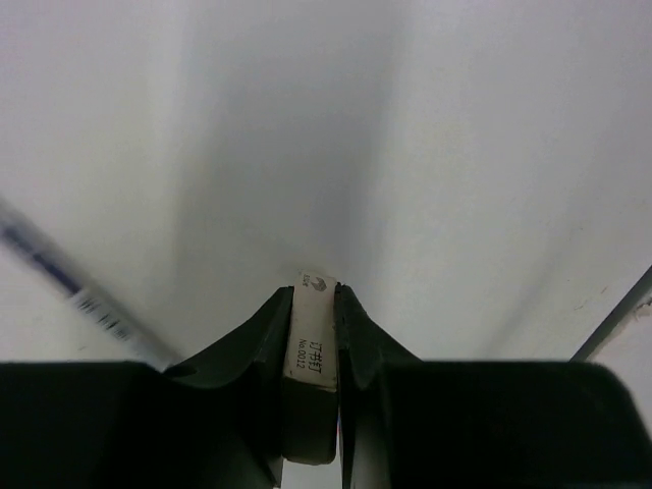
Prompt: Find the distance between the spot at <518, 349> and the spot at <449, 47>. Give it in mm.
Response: Around 147mm, point to point.

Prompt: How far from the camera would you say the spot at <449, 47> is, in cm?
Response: About 11.6cm.

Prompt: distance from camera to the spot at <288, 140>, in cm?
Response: Its depth is about 12.5cm.

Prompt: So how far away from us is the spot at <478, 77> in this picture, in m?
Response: It's roughly 0.121m from the lens.

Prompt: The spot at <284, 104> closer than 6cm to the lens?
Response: no

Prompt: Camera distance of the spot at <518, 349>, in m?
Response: 0.195m from the camera.

